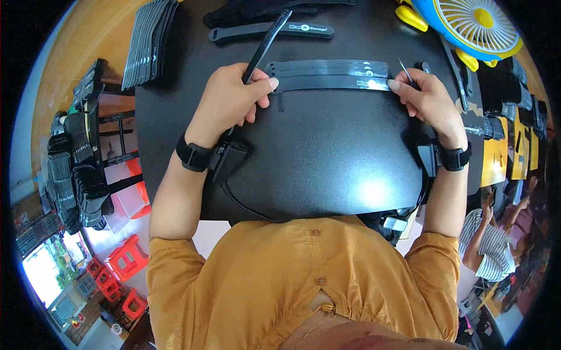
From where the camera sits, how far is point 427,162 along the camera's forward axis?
0.219 metres

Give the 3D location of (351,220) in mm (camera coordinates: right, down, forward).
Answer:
(152, 91, 380)

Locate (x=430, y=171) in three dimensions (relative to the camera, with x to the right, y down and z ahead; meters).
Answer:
(0.243, -0.013, 0.225)

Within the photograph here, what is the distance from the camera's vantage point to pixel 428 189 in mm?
255

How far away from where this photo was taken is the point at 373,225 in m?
0.475

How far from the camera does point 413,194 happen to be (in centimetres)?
27.1

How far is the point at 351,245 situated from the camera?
23.0cm

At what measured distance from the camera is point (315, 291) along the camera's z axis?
19.0 centimetres

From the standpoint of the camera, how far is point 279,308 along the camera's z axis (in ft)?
0.547

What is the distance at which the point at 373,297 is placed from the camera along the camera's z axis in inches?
6.47

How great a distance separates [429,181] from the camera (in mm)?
249
